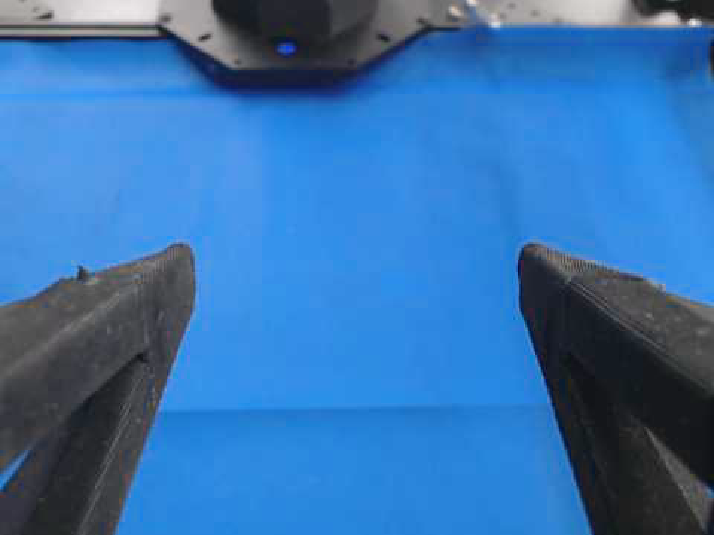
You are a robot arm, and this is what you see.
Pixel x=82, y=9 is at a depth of 73 centimeters.
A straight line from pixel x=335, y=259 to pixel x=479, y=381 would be 12 centimeters long.
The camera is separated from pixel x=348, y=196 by 60 centimeters.
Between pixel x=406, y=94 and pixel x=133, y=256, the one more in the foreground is pixel x=133, y=256.
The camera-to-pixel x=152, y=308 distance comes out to 14 centimeters.
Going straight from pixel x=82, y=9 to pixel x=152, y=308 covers 65 centimeters.
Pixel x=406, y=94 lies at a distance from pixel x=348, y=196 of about 11 centimeters.
